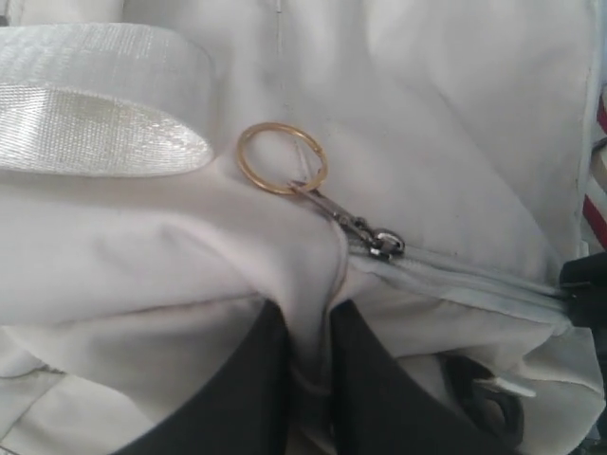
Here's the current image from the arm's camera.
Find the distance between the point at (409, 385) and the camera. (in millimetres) 77mm
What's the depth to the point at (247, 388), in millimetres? 77mm
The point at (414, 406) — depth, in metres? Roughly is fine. 0.07m
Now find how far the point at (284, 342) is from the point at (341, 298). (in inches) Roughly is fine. 1in
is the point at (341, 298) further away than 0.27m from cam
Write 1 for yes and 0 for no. 0
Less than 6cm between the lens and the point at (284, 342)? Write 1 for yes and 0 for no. 0
